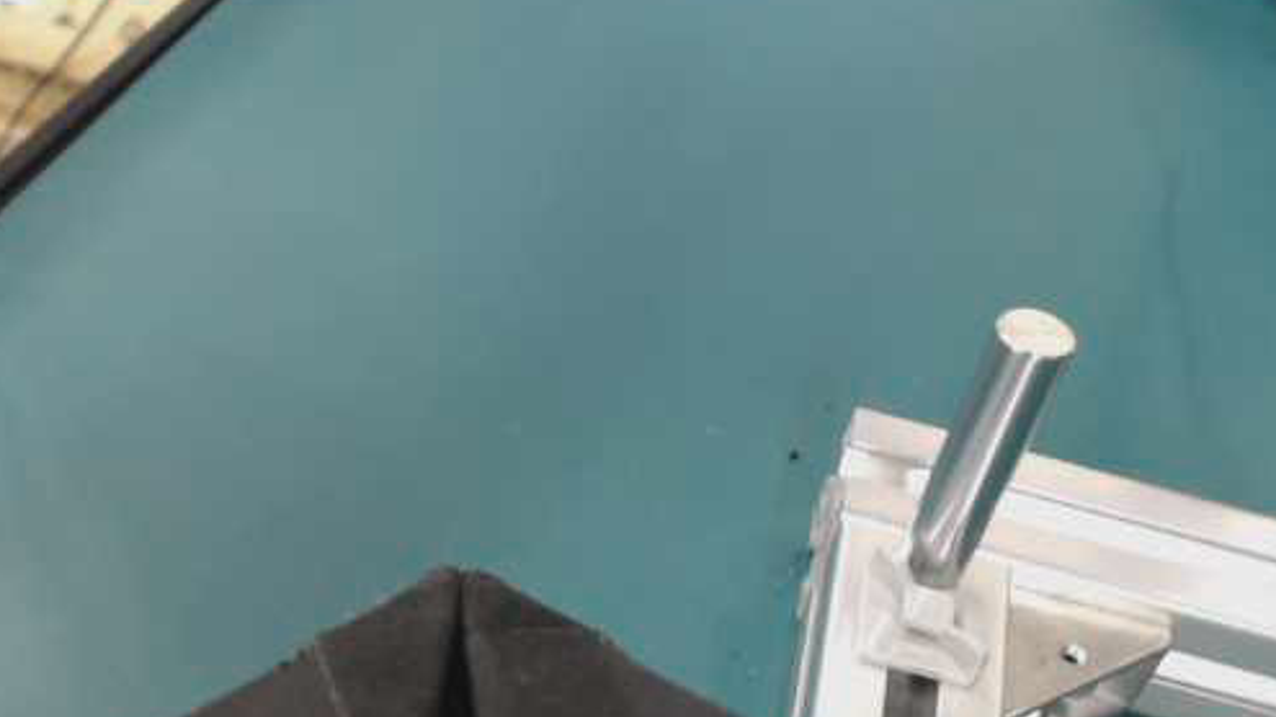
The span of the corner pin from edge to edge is 1 centimeter.
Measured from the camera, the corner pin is 26 centimeters away.
